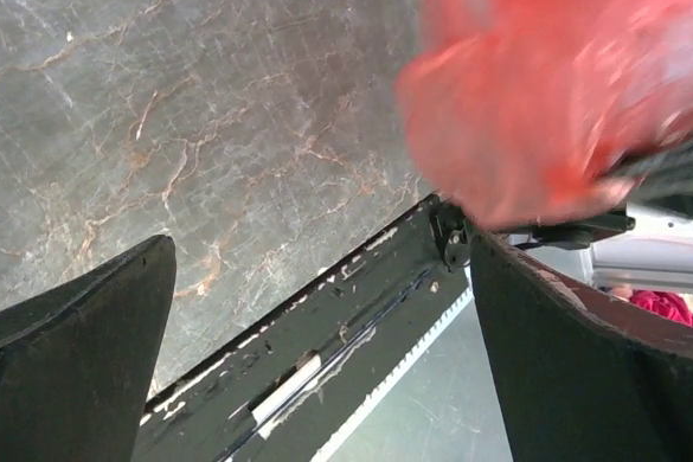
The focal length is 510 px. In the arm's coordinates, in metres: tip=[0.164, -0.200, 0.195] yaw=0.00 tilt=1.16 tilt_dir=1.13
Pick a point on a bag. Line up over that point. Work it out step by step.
Bag: at (575, 59)
Spot straight below the gripper: (87, 239)
Offset right in the picture ≈ 0.121 m
Offset up in the picture ≈ 0.075 m
Picture right, in the arm's axes = (cos(yaw), sin(yaw)) = (cos(0.00), sin(0.00)) = (1.000, 0.000)
Picture up, in the arm's axes = (-sin(yaw), cos(yaw)) = (0.000, 1.000)
Move = offset right · picture right + offset up · picture up = 0.121 · (1.000, 0.000) + 0.075 · (0.000, 1.000) = (0.121, 0.075) m
New position = tip + move = (0.164, -0.200) + (0.121, 0.075) = (0.285, -0.125) m
Distance to move = √(0.121² + 0.075²) = 0.142 m
Lined up before the move (within 0.02 m)? 0.142 ≥ 0.02, so no
